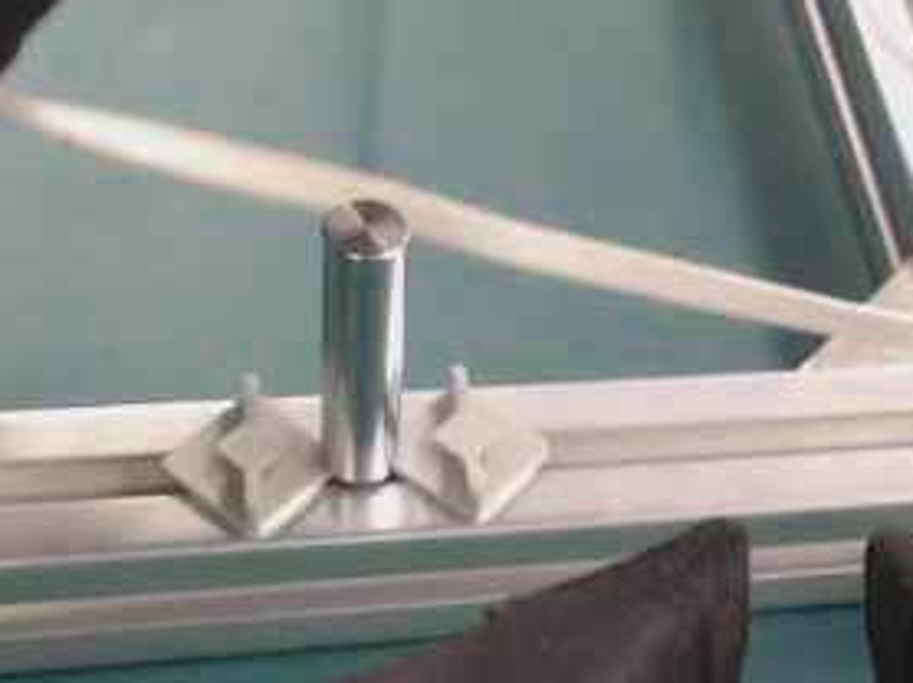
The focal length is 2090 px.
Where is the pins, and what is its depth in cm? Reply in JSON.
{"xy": [359, 336], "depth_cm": 30.4}
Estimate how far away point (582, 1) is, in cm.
46.1
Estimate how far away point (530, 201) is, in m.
0.420
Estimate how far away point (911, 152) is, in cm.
40.7
